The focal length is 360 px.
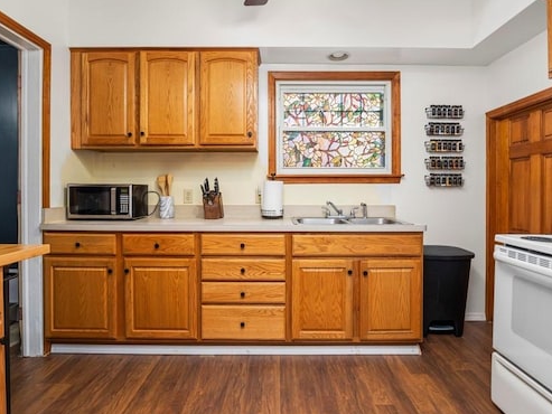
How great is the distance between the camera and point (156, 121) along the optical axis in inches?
103

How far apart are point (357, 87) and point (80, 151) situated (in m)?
2.31

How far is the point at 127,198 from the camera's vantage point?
253cm

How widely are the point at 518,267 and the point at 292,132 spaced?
75.4 inches

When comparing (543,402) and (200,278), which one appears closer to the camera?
(543,402)

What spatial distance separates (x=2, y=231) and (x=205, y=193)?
173 cm

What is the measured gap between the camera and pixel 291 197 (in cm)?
299

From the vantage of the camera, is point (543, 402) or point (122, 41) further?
point (122, 41)

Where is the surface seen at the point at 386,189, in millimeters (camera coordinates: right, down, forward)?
(935, -149, 3005)

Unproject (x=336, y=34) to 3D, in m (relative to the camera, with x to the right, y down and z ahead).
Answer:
(0.45, -1.30, 2.64)

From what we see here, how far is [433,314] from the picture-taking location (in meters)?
2.73

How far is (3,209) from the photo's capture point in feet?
9.58

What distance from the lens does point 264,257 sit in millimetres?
2391

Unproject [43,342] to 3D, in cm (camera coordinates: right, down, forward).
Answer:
(-158, 92, 244)

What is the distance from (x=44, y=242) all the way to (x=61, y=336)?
65 cm

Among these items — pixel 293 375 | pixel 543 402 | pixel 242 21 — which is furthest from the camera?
pixel 242 21

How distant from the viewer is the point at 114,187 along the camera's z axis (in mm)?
2527

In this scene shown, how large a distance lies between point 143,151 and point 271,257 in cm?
142

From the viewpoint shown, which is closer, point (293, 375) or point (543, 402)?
point (543, 402)

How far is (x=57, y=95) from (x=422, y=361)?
3113 millimetres

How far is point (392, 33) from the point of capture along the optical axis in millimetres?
2642

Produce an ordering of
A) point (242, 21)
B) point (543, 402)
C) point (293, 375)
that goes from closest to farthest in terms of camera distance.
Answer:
point (543, 402)
point (293, 375)
point (242, 21)

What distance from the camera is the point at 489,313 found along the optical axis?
3.00 metres
